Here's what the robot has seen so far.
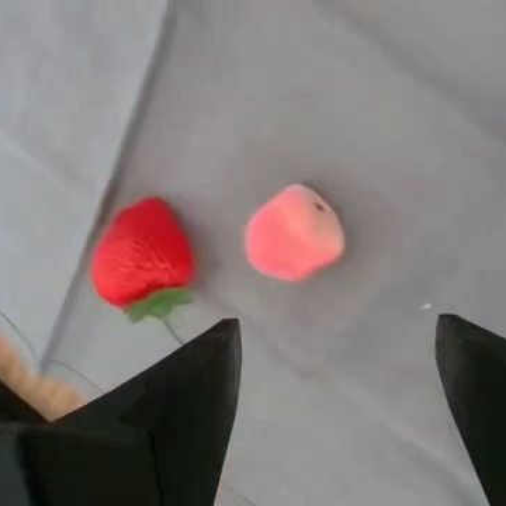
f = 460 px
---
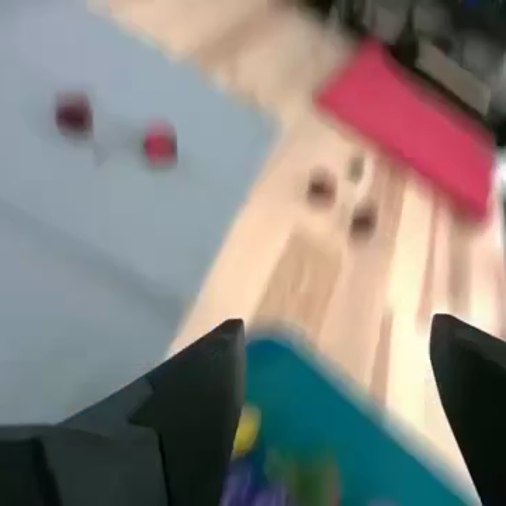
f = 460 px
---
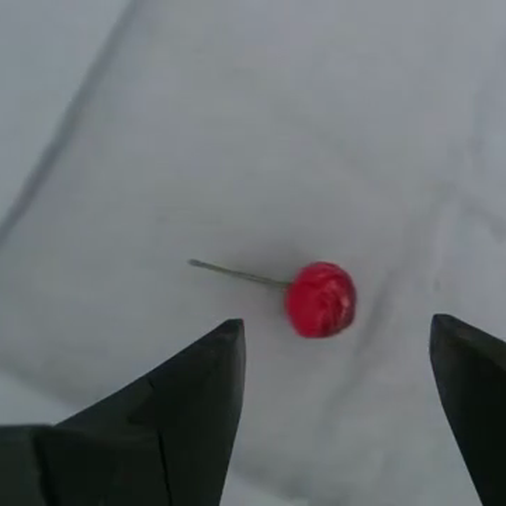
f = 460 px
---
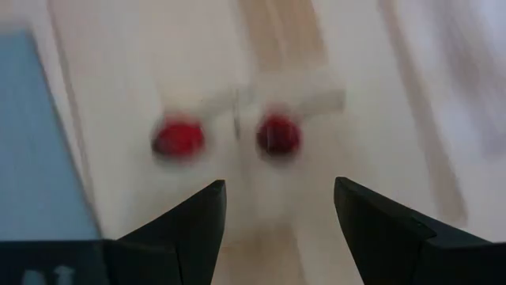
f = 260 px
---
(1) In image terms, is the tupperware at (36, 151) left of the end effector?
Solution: Yes.
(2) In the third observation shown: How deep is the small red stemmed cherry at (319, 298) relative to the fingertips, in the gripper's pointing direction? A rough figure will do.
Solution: 3 cm from the fingertips.
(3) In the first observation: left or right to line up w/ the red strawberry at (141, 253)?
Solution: Going by the photo, left.
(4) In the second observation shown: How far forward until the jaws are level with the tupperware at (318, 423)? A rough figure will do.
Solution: Roughly 8 cm ahead of the tips.
